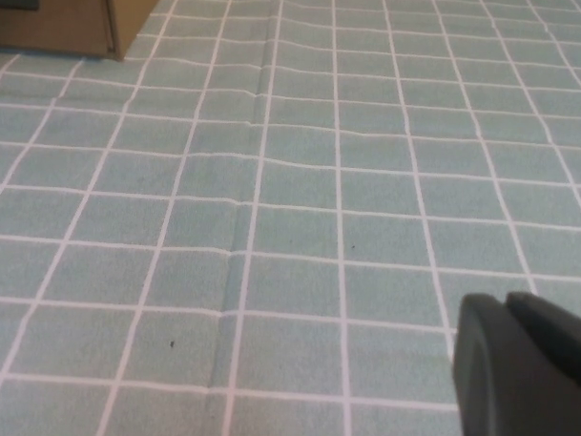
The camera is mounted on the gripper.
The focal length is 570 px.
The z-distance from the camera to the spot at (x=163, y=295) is 272 millimeters.
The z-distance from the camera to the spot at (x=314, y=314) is 269 millimeters.
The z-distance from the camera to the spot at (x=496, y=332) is 96 millimeters.
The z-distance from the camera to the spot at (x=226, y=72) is 432 millimeters.
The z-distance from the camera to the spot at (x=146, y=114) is 383 millimeters.
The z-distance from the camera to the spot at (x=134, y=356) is 247 millimeters.
